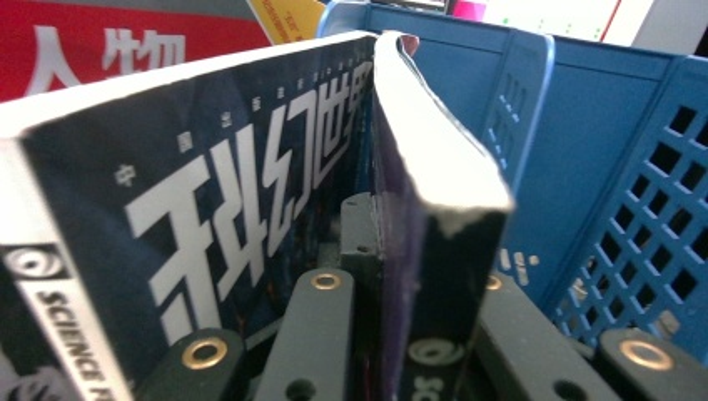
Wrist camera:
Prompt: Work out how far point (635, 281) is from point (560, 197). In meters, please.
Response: About 0.066 meters.

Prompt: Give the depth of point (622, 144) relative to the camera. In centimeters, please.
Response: Roughly 20.4 centimeters.

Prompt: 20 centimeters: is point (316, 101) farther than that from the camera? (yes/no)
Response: No.

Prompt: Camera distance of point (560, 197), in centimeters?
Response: Its depth is about 22.7 centimeters.

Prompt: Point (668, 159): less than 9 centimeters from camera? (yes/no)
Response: No.

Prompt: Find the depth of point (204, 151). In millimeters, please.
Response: Estimated at 67 millimeters.

